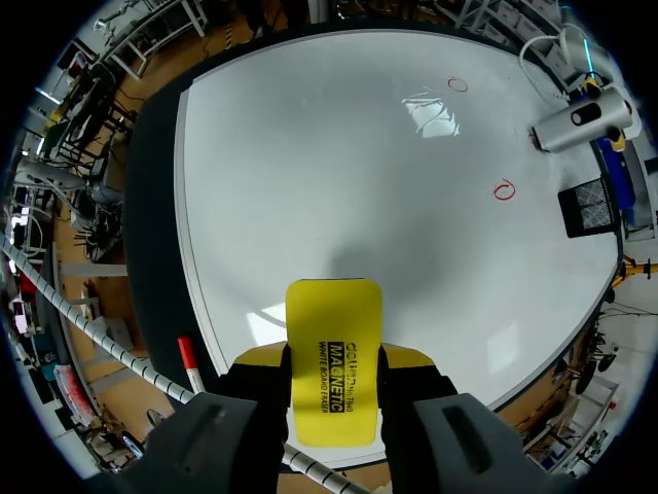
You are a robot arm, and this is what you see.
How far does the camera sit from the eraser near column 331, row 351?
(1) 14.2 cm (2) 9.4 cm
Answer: (2)
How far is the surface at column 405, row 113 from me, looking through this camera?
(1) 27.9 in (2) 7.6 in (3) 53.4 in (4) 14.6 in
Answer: (2)
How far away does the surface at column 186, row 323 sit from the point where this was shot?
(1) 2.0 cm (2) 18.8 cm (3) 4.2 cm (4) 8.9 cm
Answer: (2)
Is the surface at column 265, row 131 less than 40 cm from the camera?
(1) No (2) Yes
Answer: (2)
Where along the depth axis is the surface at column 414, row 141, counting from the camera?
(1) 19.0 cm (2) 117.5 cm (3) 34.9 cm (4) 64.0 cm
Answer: (1)
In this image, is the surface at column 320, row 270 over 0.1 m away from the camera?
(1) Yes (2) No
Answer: (1)
